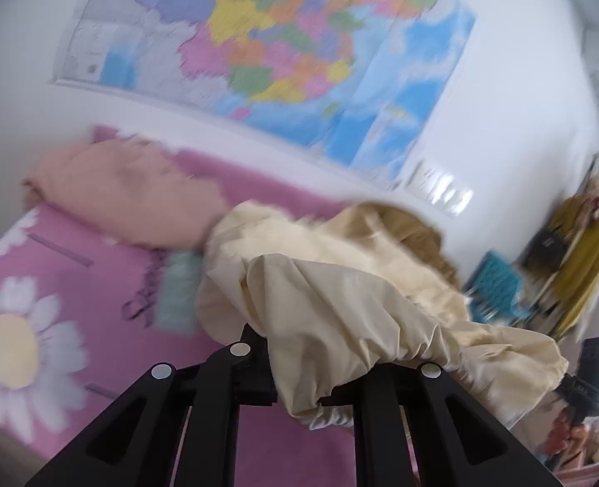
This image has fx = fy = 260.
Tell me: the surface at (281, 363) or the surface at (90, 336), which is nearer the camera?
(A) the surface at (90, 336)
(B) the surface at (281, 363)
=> B
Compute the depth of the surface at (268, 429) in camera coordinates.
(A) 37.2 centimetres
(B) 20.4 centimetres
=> B
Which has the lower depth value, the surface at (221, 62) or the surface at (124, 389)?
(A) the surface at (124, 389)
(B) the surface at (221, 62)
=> A
